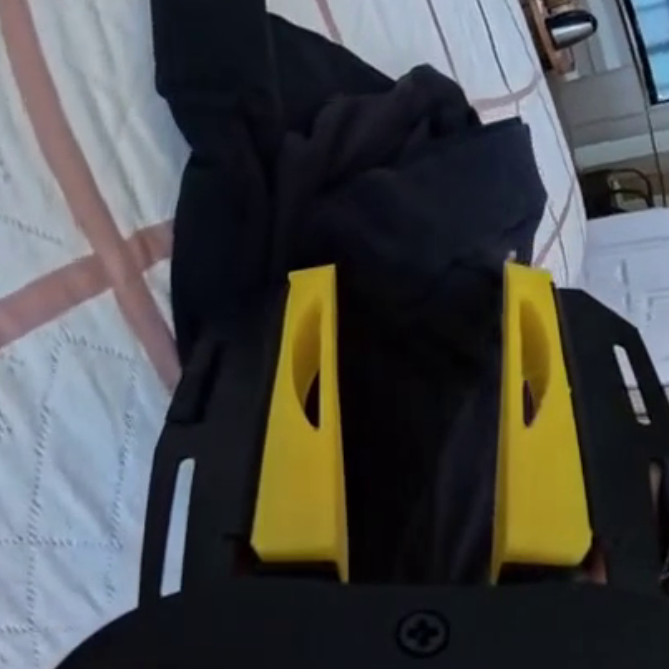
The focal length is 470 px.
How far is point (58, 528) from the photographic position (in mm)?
123

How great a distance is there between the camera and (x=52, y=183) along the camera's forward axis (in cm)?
12.9

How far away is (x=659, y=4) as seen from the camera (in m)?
2.317

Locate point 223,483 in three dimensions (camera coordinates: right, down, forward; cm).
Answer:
(-1.9, 2.5, 7.6)

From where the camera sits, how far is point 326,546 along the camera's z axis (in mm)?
67

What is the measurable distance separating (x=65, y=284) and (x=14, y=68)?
0.072 m

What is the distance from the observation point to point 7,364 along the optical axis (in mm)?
117

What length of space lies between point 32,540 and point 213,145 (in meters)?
0.142

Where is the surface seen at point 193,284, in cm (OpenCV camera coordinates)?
(-5.0, -1.7, 16.1)

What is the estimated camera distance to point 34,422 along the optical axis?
122 millimetres

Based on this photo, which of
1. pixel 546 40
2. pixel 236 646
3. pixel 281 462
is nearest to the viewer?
pixel 236 646

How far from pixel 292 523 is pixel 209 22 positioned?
17.6cm

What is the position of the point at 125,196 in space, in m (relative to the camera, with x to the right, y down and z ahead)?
(-0.073, -0.045, 0.149)

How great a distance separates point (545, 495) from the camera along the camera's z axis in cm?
6.7

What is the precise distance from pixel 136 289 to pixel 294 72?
12.8cm

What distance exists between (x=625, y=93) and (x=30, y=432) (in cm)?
393.6

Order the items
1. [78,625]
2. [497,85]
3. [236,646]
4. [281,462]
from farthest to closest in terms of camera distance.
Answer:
[497,85]
[78,625]
[281,462]
[236,646]

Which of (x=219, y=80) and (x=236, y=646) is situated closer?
(x=236, y=646)

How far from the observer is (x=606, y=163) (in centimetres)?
311.3

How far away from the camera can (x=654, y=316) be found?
6.297ft

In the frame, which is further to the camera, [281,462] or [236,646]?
[281,462]

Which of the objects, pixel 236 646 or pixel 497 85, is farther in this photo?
pixel 497 85

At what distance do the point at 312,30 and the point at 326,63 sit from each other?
3.2cm
